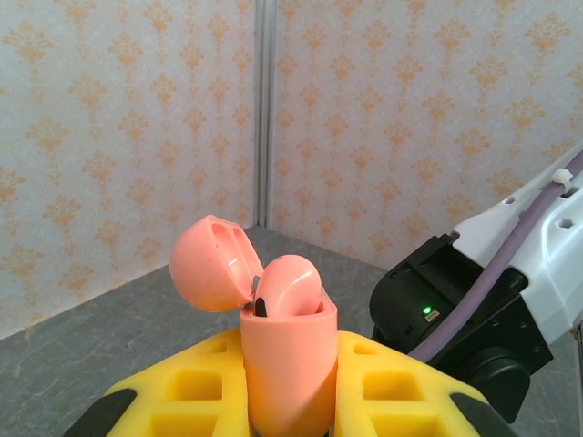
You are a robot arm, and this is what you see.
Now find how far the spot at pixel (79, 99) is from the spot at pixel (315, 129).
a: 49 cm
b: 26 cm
a
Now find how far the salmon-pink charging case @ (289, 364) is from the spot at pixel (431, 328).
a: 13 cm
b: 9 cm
a
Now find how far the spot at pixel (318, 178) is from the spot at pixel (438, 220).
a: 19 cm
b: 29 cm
b
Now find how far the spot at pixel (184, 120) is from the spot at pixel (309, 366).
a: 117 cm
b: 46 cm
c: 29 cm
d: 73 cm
d
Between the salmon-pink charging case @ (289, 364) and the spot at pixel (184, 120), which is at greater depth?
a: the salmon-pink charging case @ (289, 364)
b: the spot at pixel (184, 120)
b
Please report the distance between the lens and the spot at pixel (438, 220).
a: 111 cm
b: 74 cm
b
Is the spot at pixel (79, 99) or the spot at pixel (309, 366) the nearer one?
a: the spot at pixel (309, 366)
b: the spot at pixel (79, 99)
a
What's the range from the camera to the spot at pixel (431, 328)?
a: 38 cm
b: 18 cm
b
